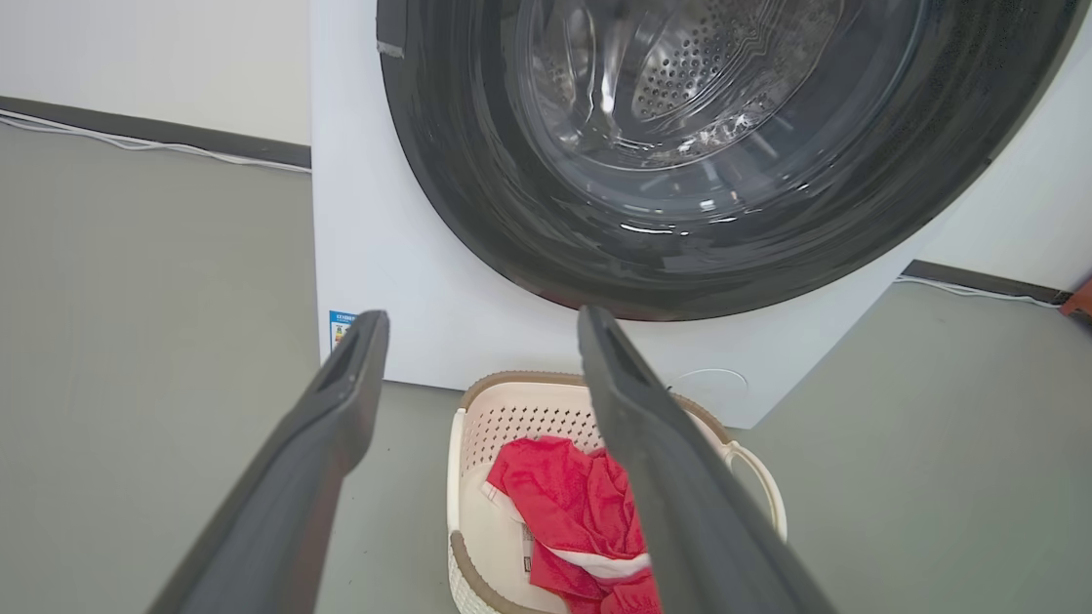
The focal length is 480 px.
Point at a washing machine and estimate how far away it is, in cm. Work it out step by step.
Location: (667, 113)
Edges: (313, 170), (982, 170)
Span in the image = 982 - 313 = 669 px
Actual span ≈ 61.0 cm
Depth = focal length * actual span / span in the image = 480 * 61.0 / 669 = 43.8 cm
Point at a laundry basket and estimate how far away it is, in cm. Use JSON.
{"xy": [524, 404], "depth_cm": 56.3}
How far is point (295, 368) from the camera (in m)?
0.67
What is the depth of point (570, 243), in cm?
48.4
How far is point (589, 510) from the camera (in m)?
0.53
